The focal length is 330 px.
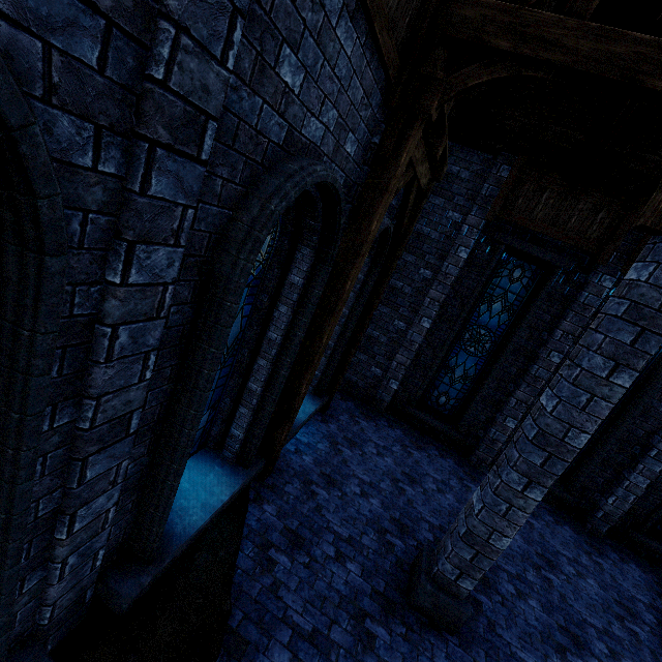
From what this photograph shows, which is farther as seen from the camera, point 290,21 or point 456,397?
point 456,397

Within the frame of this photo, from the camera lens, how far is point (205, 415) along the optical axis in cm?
440

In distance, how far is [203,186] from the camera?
6.67 feet

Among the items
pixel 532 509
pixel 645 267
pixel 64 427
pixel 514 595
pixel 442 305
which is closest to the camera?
pixel 64 427

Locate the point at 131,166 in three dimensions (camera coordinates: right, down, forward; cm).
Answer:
(-94, -78, 156)

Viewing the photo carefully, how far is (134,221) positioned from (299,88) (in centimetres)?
161

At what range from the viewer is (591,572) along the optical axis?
688cm

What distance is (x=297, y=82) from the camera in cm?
235

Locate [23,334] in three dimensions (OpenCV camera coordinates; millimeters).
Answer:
(-1195, 14, 1285)

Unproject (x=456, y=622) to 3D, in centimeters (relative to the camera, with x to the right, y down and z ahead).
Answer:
(168, 390, 443)

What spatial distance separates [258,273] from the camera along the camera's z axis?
390 centimetres

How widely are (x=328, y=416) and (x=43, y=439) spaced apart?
6807 mm

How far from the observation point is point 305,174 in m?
2.55

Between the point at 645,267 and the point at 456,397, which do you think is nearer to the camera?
the point at 645,267

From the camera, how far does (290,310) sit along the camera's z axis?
411cm

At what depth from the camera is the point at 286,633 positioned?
12.5ft

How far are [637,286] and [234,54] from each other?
4063mm

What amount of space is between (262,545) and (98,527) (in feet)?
8.62

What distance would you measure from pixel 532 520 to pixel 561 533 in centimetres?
74

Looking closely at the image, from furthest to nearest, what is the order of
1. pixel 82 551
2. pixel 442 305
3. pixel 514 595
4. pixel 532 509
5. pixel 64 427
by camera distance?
1. pixel 442 305
2. pixel 514 595
3. pixel 532 509
4. pixel 82 551
5. pixel 64 427

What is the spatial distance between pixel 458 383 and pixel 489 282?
2808 mm

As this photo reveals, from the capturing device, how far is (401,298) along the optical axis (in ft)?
29.0
